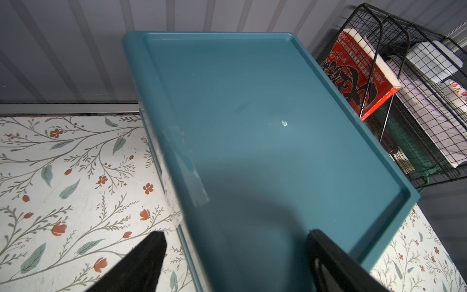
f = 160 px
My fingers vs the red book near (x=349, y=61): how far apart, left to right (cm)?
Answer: 21.9 centimetres to the right
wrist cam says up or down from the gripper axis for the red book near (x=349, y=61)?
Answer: up
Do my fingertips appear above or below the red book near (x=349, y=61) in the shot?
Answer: below
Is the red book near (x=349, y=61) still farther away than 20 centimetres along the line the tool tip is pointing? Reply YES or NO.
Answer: YES
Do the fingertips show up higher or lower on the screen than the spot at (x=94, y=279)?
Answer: higher
